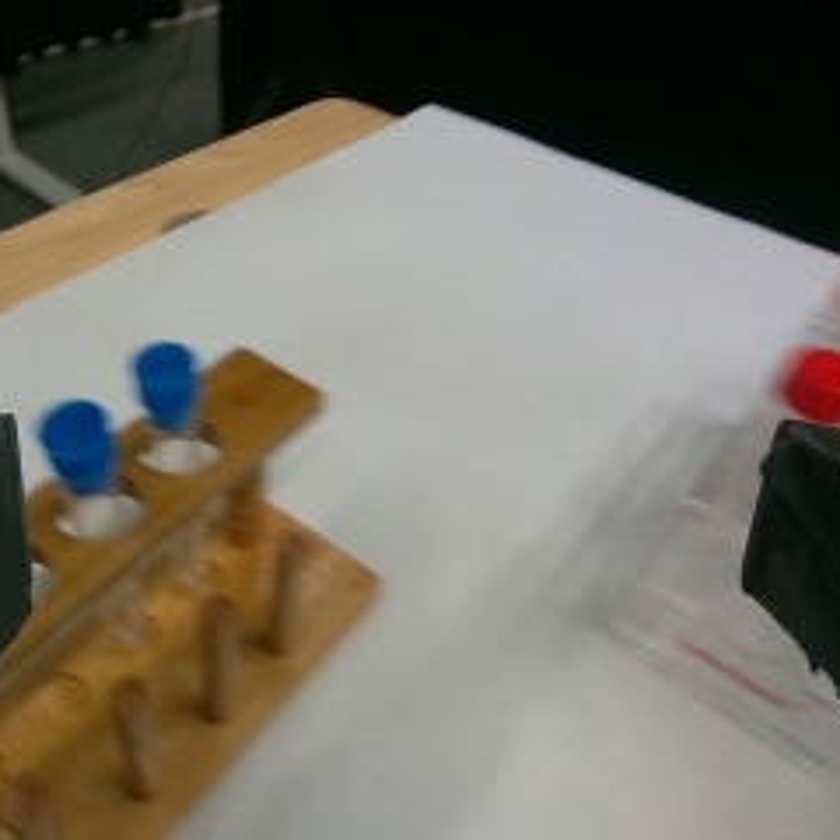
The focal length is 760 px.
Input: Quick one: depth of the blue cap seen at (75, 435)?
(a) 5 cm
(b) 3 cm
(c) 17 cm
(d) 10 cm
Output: (c)
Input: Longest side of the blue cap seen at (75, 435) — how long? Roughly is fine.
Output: 2 cm
